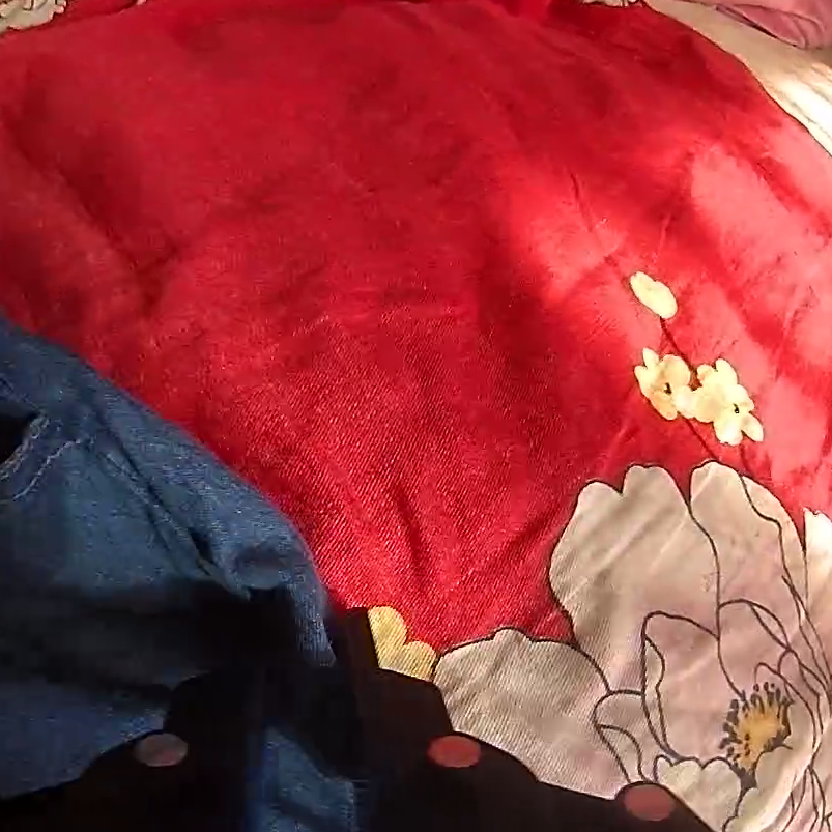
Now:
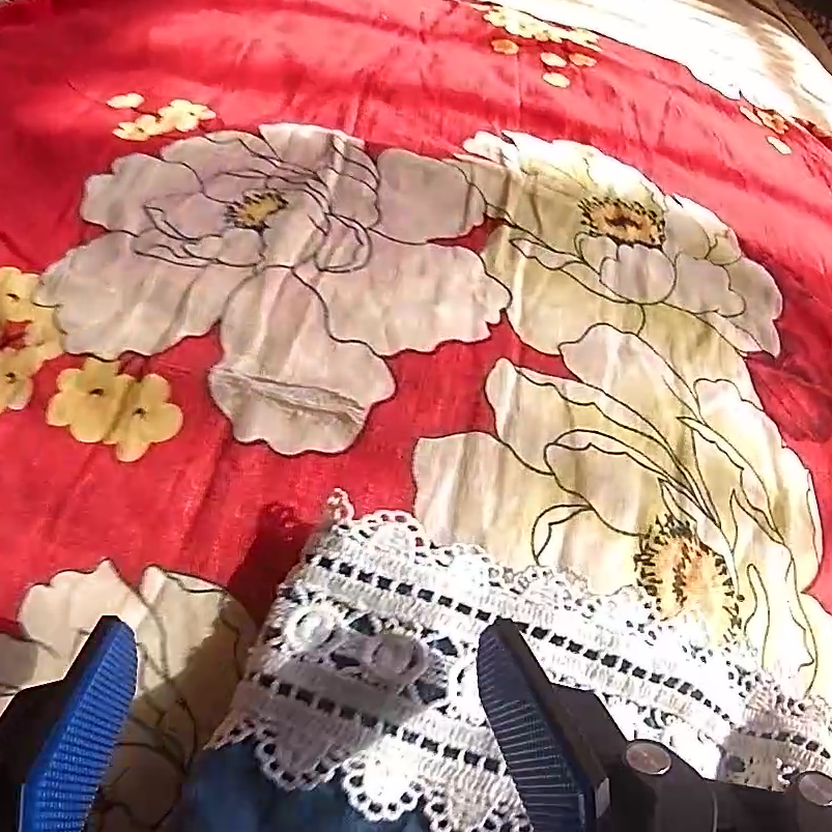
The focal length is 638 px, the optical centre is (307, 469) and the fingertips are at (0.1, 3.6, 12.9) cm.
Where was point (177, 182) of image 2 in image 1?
[692, 585]
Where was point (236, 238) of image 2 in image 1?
[716, 784]
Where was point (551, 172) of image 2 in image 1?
out of view
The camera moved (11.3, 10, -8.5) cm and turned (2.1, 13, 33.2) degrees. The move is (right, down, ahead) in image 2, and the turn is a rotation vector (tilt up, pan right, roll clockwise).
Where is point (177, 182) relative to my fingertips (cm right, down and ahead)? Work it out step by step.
Match in image 1: (692, 585)
Lens distortion: too large to triangulate
Estimated depth ≈ 23.0 cm
Right of the camera ≈ -5.1 cm
Down from the camera ≈ -11.3 cm
From the fingertips = (right, down, depth) - fingertips = (-5.1, -11.3, 23.0) - (0.1, 3.6, 12.9) = (-5.2, -14.9, 10.1) cm
Is that point where the fingertips would close? no
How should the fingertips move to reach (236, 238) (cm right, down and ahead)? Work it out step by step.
Match in image 1: (716, 784)
Lens distortion: too large to triangulate
Estimated depth ≈ 21.2 cm
Right of the camera ≈ -2.5 cm
Down from the camera ≈ -8.1 cm
From the fingertips = (right, down, depth) - fingertips = (-2.5, -8.1, 21.2) - (0.1, 3.6, 12.9) = (-2.6, -11.7, 8.3) cm
Is that point where the fingertips would close? no
